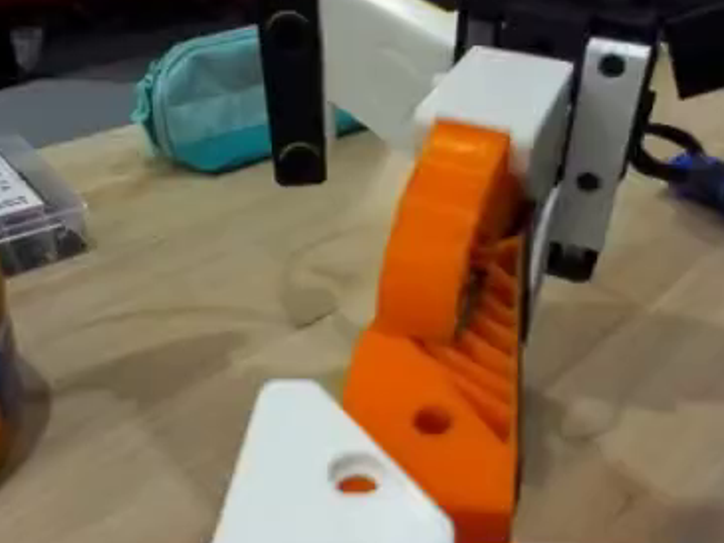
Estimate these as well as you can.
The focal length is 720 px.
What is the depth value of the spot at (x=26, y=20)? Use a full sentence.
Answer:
From where the picture was taken, the spot at (x=26, y=20) is about 1.390 m away.
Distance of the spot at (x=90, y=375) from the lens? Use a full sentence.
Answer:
In camera coordinates, the spot at (x=90, y=375) has a depth of 0.402 m.
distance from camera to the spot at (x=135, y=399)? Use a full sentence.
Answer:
In this image, the depth of the spot at (x=135, y=399) is roughly 0.387 m.
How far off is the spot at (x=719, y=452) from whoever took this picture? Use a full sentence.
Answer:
Seen from the camera, the spot at (x=719, y=452) lies at a depth of 0.356 m.
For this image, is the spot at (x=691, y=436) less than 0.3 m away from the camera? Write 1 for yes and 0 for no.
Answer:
0
